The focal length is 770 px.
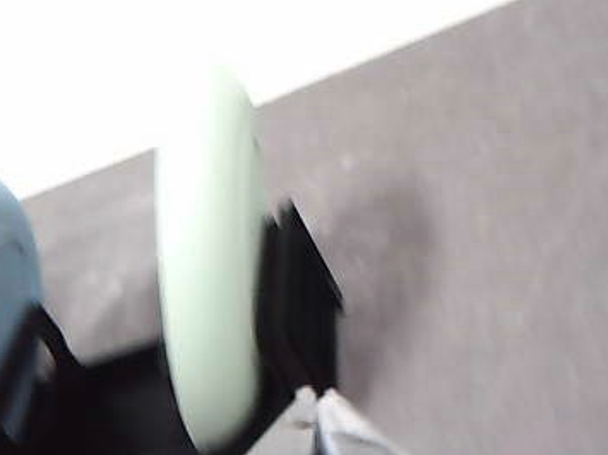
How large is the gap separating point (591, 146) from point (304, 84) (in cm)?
35.9

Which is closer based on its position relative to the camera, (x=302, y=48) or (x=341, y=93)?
(x=341, y=93)

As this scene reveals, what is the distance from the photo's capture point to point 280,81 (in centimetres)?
80.8

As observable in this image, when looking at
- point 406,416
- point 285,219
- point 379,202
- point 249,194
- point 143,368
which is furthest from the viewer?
point 379,202

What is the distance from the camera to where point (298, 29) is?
778 millimetres

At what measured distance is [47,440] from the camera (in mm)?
458

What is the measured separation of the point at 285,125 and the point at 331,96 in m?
0.05

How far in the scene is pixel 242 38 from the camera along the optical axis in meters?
0.79

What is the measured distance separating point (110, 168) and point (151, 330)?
33.0 cm

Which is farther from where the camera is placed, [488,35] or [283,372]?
[488,35]

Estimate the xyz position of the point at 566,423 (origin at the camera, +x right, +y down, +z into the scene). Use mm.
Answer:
(118, 89, 343)

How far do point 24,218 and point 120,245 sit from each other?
8.26 inches

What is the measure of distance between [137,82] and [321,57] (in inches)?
7.53

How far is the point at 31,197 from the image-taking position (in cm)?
86.6

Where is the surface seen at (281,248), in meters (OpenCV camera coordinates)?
(-0.012, 0.011, 0.403)

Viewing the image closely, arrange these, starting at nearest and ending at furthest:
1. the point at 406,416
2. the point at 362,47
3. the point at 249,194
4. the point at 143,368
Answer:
the point at 249,194 < the point at 406,416 < the point at 143,368 < the point at 362,47

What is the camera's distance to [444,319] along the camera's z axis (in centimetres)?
43.1

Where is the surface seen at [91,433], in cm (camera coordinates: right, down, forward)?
(-13.1, 12.8, 47.5)

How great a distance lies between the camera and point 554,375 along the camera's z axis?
366mm

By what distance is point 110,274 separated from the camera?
2.109 feet

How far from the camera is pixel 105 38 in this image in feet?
2.58

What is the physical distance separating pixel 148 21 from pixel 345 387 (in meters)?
0.49

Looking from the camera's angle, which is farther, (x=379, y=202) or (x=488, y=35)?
(x=488, y=35)
